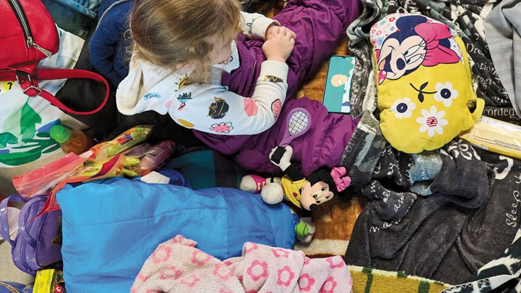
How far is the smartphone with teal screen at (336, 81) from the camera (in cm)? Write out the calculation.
Edges: (341, 56), (335, 112)
Actual size ≈ 15.5 cm
Size in the image = sqrt((341 - 335)^2 + (112 - 56)^2) = 56 px
Focal length ≈ 520 px
Distance = focal length * actual size / size in the image = 520 * 15.5 / 56 = 143.9 cm
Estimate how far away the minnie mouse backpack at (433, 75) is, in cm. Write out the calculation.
Edges: (416, 13), (416, 153)
Actual size ≈ 33.6 cm
Size in the image = 153 - 13 = 140 px
Distance = focal length * actual size / size in the image = 520 * 33.6 / 140 = 124.8 cm
